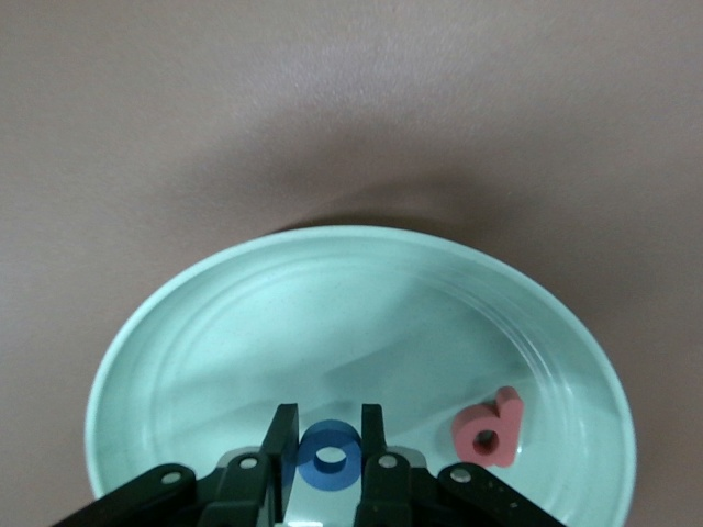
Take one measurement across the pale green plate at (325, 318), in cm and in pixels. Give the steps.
Physical size ≈ 16.7 cm
Edge pixels: (108, 353), (621, 386)
Size in the image = √((621 - 108)² + (386 - 353)²) = 514 px
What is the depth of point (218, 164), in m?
0.148
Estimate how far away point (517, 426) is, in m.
0.161
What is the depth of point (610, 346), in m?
0.162
